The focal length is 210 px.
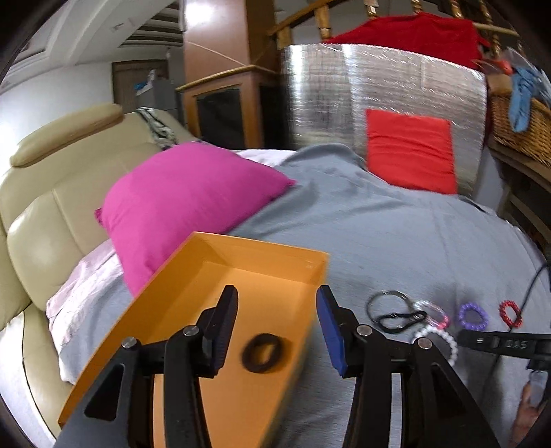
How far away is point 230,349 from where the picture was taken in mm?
210

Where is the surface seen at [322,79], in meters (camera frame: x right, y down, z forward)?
(0.220, -0.729, 0.768)

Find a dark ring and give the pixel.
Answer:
[263,353]

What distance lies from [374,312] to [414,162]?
2.251ft

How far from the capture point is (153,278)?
0.233 m

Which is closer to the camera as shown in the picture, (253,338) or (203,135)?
(253,338)

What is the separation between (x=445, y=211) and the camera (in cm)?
43.8

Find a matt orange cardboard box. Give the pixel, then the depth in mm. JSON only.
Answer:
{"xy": [248, 257], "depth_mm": 291}

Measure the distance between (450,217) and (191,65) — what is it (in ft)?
4.059

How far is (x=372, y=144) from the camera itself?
743mm

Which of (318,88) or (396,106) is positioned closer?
(396,106)

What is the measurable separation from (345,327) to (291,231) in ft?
1.056

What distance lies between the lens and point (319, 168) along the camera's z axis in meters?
0.567

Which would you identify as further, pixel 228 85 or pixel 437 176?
pixel 228 85

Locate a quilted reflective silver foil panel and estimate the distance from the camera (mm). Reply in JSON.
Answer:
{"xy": [327, 96], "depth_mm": 811}

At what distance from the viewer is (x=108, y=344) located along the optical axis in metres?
0.163

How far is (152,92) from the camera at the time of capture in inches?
112.66

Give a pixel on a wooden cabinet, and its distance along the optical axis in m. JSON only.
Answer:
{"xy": [224, 107], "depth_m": 0.825}

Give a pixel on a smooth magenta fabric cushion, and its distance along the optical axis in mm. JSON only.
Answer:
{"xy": [186, 192], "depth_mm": 346}

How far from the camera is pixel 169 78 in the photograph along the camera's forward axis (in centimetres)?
335.9

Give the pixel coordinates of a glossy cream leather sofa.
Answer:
(45, 206)

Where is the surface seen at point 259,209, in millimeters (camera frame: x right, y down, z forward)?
(-32, -55, 418)

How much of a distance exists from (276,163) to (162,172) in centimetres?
33.8
